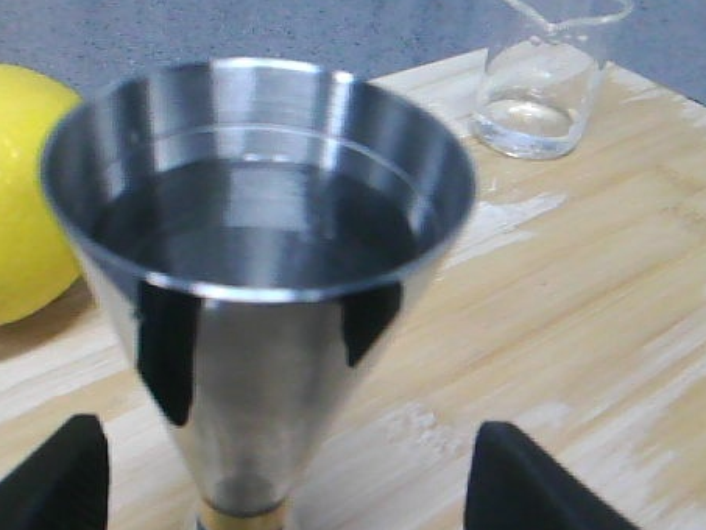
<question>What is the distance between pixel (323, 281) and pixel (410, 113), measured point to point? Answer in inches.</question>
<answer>1.0 inches</answer>
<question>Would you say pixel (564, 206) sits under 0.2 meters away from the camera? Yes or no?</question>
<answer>no</answer>
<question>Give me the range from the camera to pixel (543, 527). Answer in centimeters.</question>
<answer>9.4 centimeters</answer>
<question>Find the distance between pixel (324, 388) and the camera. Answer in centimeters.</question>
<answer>8.5 centimeters</answer>
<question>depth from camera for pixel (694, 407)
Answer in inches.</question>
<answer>8.8 inches</answer>
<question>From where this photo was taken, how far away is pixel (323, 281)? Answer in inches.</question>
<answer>3.6 inches</answer>
